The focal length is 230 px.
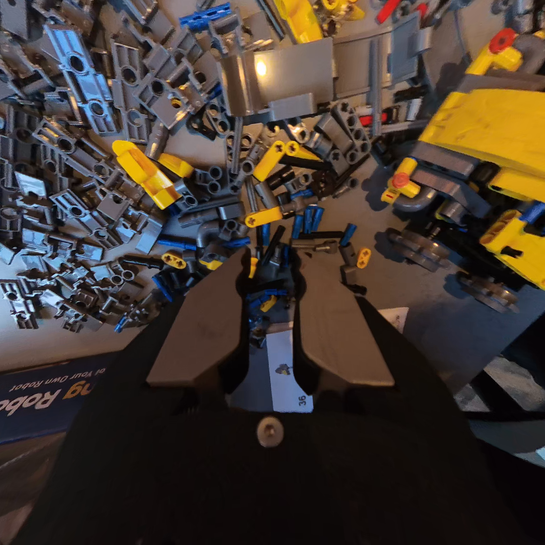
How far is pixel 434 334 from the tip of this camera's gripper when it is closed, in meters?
0.186

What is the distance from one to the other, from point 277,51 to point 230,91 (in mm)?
33

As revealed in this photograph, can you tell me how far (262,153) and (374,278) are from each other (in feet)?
0.410

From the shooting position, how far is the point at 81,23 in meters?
0.095

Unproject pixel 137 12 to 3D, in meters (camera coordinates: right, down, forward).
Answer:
(-0.057, -0.110, 0.097)

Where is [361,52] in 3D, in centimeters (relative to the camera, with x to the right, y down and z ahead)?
(4.5, -11.3, 11.7)

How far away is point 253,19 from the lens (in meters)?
0.105

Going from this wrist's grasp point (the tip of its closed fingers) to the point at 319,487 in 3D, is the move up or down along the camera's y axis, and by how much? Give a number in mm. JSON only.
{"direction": "down", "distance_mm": 55}

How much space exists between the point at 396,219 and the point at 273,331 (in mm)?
127

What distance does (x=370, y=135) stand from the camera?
0.135 meters

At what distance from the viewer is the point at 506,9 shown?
0.378 ft

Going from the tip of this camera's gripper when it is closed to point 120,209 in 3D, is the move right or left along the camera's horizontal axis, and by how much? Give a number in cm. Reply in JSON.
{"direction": "left", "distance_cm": 8.5}

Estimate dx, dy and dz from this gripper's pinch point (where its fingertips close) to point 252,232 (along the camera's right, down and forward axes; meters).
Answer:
(-0.013, -0.012, 0.001)

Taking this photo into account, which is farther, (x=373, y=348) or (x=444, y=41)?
(x=444, y=41)

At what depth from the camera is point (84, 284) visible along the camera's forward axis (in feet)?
0.493

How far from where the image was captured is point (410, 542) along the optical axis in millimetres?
37

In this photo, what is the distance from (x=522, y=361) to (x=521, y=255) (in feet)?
1.251

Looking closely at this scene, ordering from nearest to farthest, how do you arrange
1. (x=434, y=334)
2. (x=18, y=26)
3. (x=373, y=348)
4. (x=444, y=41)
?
1. (x=373, y=348)
2. (x=18, y=26)
3. (x=444, y=41)
4. (x=434, y=334)

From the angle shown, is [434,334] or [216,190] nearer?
[216,190]

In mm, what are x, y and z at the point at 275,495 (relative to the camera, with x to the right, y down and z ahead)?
(1, 40, 41)

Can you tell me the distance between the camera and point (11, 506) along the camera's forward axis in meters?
0.123

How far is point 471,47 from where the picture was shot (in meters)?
0.123

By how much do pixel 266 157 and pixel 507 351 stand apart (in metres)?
0.516

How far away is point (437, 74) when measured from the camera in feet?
0.408

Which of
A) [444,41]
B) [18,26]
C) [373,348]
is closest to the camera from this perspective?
[373,348]

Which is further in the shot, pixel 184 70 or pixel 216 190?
pixel 216 190

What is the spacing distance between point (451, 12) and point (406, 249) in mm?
118
